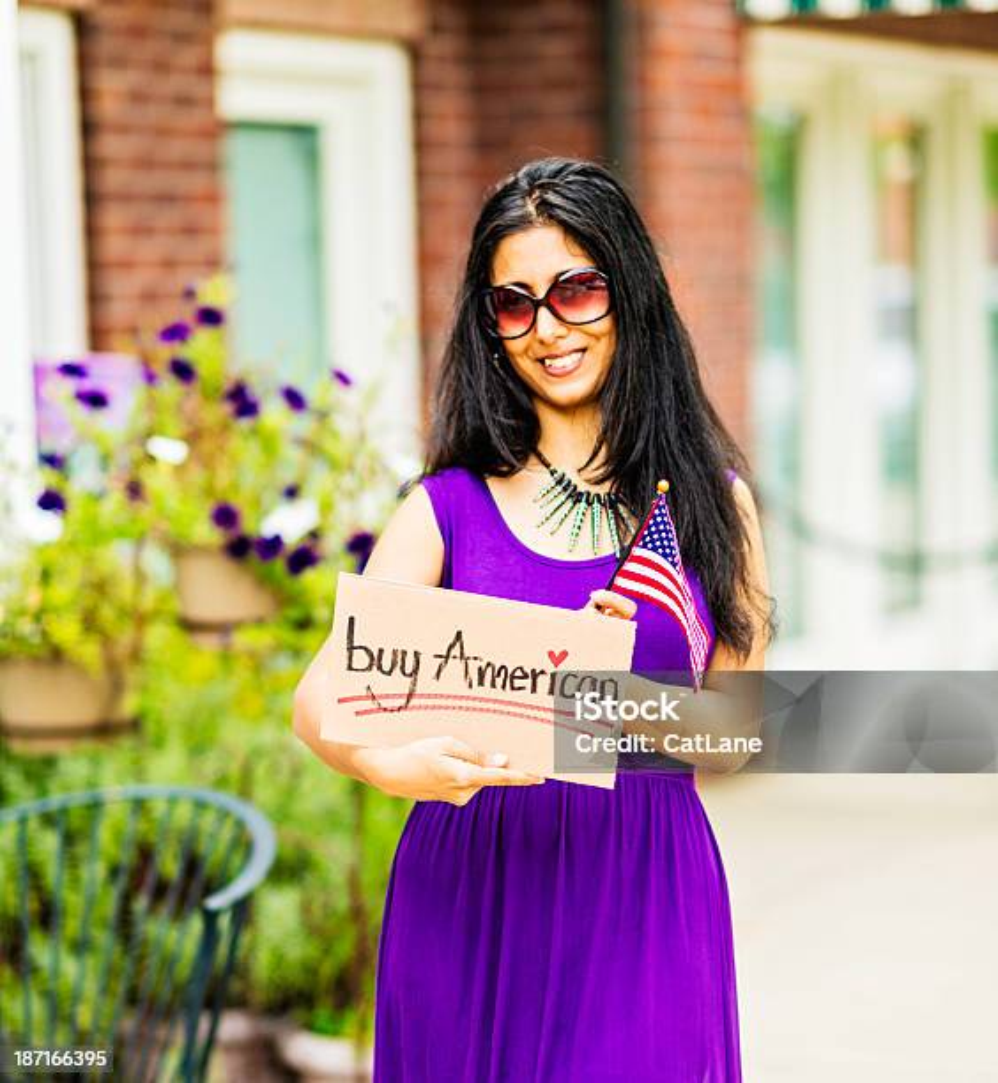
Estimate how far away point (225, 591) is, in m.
7.508
